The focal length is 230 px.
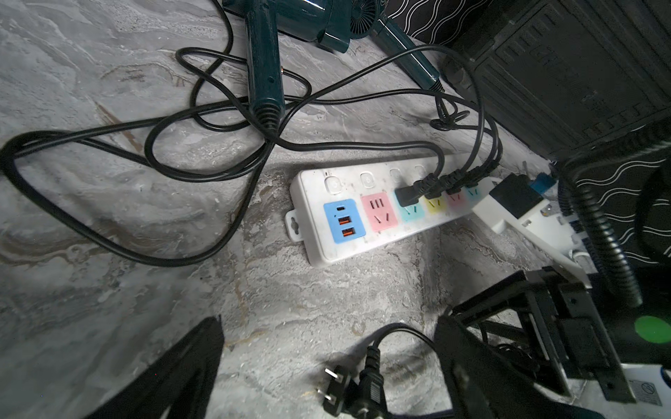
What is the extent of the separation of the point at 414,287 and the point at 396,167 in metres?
0.122

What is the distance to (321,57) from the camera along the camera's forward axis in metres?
0.322

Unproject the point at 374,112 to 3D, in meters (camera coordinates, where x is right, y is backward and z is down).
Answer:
(0.061, -0.328, -0.111)

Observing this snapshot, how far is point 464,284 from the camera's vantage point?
28.2 centimetres

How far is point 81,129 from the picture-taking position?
0.168 meters

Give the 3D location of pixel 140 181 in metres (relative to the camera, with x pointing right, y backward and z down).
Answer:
(-0.139, -0.172, -0.011)

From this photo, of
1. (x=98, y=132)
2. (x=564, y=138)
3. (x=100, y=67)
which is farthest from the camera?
(x=564, y=138)

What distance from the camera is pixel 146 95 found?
0.647 feet

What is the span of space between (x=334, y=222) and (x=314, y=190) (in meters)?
0.031

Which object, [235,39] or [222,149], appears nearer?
[222,149]

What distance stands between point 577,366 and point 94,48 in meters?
0.433

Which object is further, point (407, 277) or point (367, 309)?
point (407, 277)

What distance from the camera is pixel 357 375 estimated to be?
0.190m

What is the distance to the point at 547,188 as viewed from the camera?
196 millimetres

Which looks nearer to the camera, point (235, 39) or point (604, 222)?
point (604, 222)

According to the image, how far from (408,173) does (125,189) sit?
0.253 meters

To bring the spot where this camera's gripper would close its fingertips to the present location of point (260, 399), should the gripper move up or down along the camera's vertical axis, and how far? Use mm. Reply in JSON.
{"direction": "down", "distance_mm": 76}

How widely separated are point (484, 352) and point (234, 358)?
6.00 inches

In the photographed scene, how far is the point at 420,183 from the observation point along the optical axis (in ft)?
0.741

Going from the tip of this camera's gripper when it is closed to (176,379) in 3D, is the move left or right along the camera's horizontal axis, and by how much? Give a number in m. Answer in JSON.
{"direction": "left", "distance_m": 0.043}

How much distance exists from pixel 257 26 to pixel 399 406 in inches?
13.74

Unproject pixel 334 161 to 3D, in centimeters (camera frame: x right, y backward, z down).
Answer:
(0.4, -26.3, -3.8)

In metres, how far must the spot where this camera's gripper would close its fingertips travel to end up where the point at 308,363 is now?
0.107

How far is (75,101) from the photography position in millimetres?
172

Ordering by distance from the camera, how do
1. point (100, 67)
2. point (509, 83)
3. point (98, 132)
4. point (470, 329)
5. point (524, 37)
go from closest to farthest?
point (98, 132), point (100, 67), point (470, 329), point (524, 37), point (509, 83)

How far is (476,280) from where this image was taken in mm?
294

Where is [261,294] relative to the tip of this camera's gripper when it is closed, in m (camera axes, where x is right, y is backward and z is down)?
(-0.053, -0.085, 0.019)
